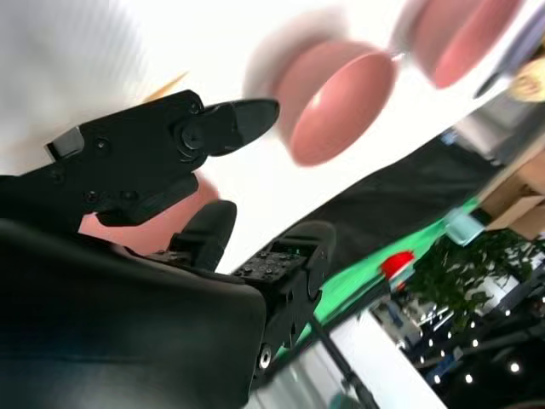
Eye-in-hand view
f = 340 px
The point at (325, 52) lies at roughly twenty-six centimetres from the camera.
Of the pair the point at (452, 221) and the point at (241, 231), the one farther out is the point at (452, 221).
In camera coordinates, the point at (329, 381) has a depth of one hundred seventy-one centimetres.
Seen from the camera, the point at (440, 309) lies at a depth of three hundred fifty-seven centimetres.
